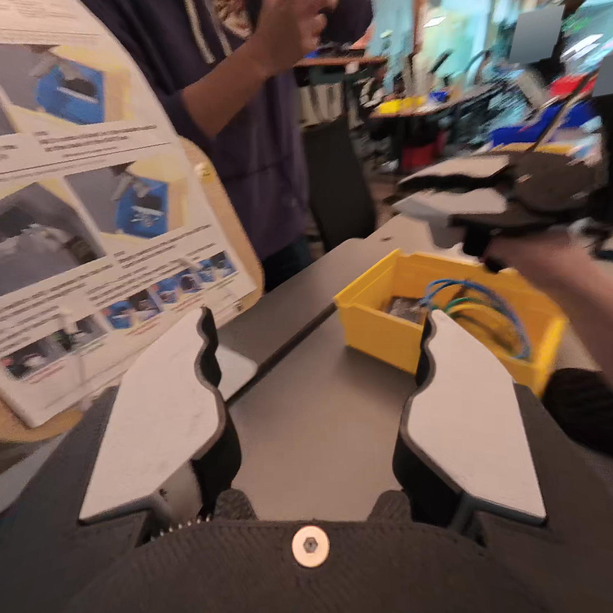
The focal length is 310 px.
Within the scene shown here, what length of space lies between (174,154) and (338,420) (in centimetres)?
39.8

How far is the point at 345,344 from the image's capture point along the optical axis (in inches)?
21.72

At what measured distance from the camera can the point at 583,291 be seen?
0.271 metres

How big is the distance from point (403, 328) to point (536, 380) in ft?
0.530

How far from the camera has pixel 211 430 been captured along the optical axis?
7.2cm

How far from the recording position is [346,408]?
0.433m

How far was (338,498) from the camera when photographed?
0.333m

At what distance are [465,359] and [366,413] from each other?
1.178 feet

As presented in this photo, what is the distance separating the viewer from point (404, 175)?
4390 millimetres

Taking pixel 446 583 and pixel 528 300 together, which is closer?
pixel 446 583

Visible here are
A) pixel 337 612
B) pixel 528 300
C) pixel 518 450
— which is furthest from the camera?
pixel 528 300

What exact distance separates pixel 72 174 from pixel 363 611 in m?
0.413

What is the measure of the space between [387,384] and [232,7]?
2.225 ft

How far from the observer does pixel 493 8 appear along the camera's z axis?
4.825m

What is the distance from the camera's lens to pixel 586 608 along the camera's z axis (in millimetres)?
41

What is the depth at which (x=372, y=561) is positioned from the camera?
0.045m

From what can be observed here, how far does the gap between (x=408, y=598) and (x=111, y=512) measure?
54 millimetres

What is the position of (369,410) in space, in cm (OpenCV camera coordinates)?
(9.0, 14.8, 42.6)

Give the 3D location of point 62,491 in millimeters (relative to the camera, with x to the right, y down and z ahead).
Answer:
(-48, 37, 61)

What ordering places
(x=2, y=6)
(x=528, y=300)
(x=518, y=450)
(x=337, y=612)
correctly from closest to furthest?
(x=337, y=612), (x=518, y=450), (x=2, y=6), (x=528, y=300)

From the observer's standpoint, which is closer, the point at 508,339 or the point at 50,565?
the point at 50,565

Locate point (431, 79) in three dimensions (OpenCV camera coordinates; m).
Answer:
(1.515, -2.690, 3.893)

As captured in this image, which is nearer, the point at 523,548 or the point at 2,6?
the point at 523,548
